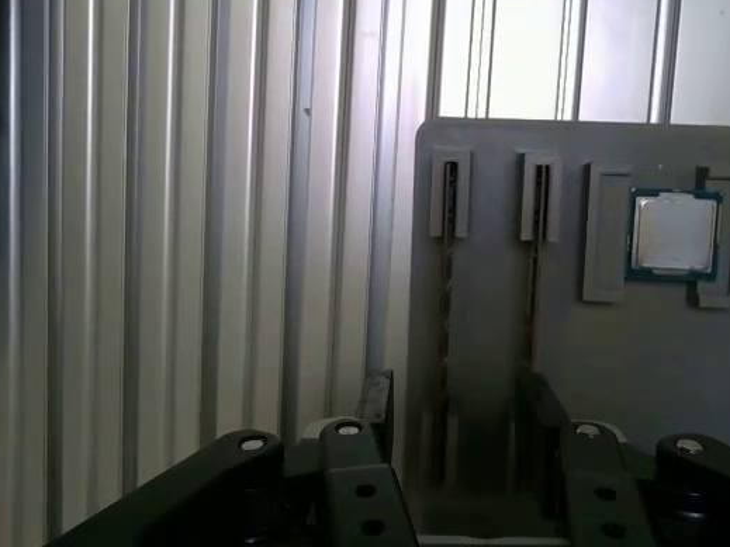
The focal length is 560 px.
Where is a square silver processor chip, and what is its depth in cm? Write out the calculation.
Location: (674, 224)
Edges: (671, 274), (677, 192)
Apparent span = sqrt((677 - 671)^2 + (274 - 192)^2) = 82 px
Real span ≈ 3.3 cm
Depth = focal length * real span / apparent span = 560 * 3.3 / 82 = 22.5 cm
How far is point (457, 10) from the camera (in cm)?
24.1
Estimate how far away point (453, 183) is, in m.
0.233
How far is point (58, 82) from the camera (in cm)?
25.9
